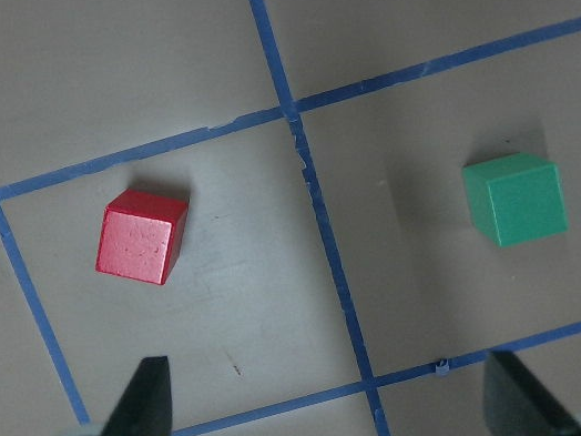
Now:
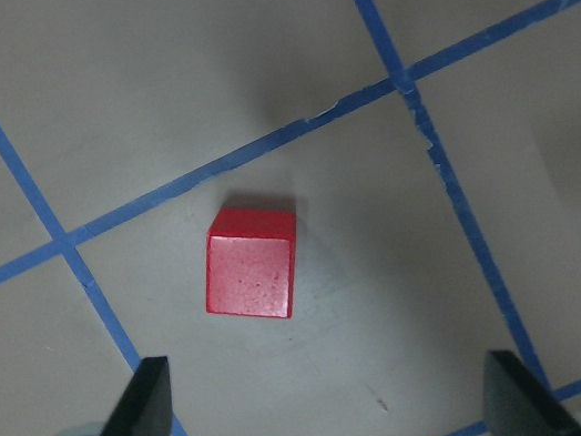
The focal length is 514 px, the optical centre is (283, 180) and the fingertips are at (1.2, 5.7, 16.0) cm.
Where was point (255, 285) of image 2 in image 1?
[138, 254]
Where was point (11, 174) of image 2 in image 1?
out of view
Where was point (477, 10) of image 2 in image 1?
[357, 65]
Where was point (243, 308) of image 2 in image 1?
[126, 271]
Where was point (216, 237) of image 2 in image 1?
[113, 212]
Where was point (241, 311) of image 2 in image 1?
[123, 273]
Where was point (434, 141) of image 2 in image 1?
[308, 163]
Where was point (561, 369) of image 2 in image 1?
[383, 362]
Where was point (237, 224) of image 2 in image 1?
[133, 204]
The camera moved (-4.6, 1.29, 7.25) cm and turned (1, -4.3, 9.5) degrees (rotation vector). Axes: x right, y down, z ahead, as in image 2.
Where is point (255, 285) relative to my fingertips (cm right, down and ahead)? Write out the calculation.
Same point in image 1: (138, 254)
Lens distortion: small
Corrected for the turn = (138, 254) rotated by (-1, 4.3, -9.5) degrees = (193, 281)
Shift in x = 193 − 255 = -62 px
Pixels from centre = 193 − 283 = -90 px
Depth = (focal length × move right − pixels from centre × move ahead) ÷ shift = (514 × (-4.6) − (-90) × 7.25) ÷ (-62) = (-2364.4 − (-652.5)) ÷ (-62) = -1711.9 ÷ (-62) = 27.6 cm
Right of the camera = (x − centre x) × depth ÷ focal length = (255 − 283) × 27.6 ÷ 514 = -1.5 cm
Down from the camera = (y − centre y) × depth ÷ focal length = (285 − 180) × 27.6 ÷ 514 = 5.6 cm
Offset = (right, down, depth) − fingertips = (-1.5, 5.6, 27.6) − (1.2, 5.7, 16.0) = (-2.7, -0.1, 11.6) cm
Between the fingers? no
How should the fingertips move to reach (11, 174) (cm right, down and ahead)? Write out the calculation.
Same point in image 1: out of view, so can't triangulate
Depth by eye ≈ 32.5 cm
Right of the camera = (x − centre x) × depth ÷ focal length = (11 − 283) × 32.5 ÷ 514 = -17.2 cm
Down from the camera = (y − centre y) × depth ÷ focal length = (174 − 180) × 32.5 ÷ 514 = -0.4 cm
Offset = (right, down, depth) − fingertips = (-17.2, -0.4, 32.5) − (1.2, 5.7, 16.0) = (-18.4, -6.1, 16.5) cm
Between the fingers? no
